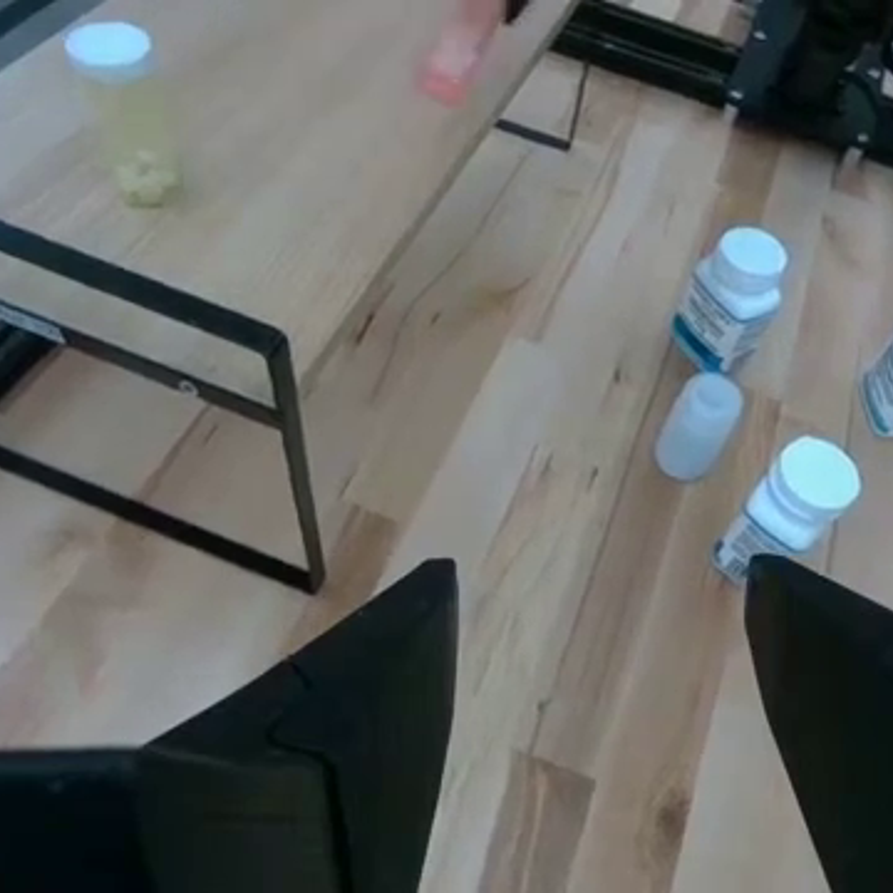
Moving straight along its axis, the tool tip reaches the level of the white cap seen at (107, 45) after twenty-one centimetres.
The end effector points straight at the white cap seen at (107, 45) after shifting fifteen centimetres to the left and nine centimetres up.
